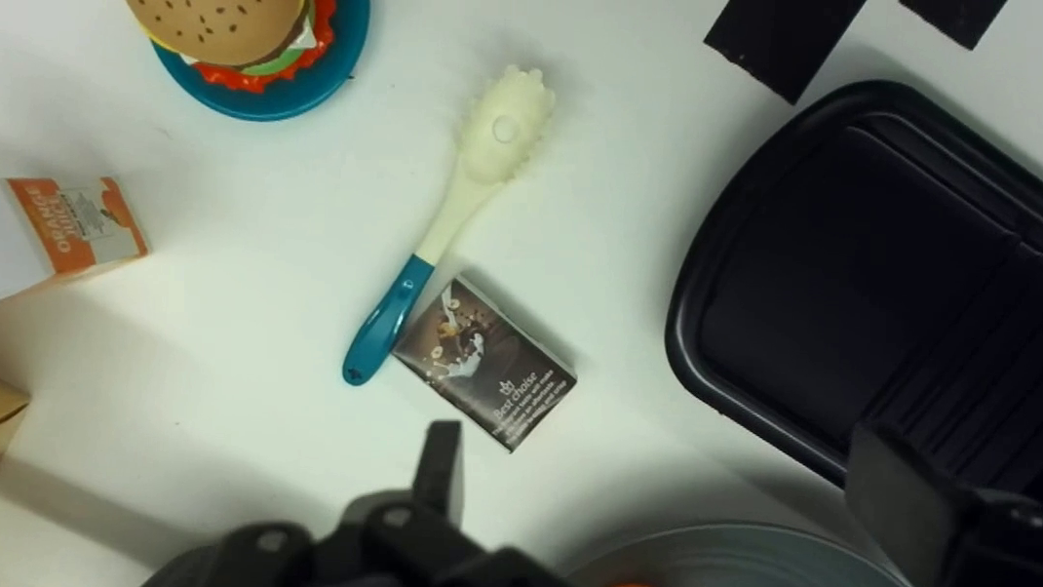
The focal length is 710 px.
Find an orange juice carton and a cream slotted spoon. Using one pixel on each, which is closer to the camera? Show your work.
Orange juice carton: at (34, 240), depth ≈ 25.6 cm
Cream slotted spoon: at (464, 200), depth ≈ 32.0 cm
Depths: 25.6 < 32.0
Closer to the camera: orange juice carton
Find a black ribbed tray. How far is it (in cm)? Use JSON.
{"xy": [823, 273], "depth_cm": 32.5}
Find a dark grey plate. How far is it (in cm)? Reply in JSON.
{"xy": [764, 551], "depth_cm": 35.4}
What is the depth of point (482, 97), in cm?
30.3
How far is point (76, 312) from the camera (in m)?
0.34
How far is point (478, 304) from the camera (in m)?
0.32
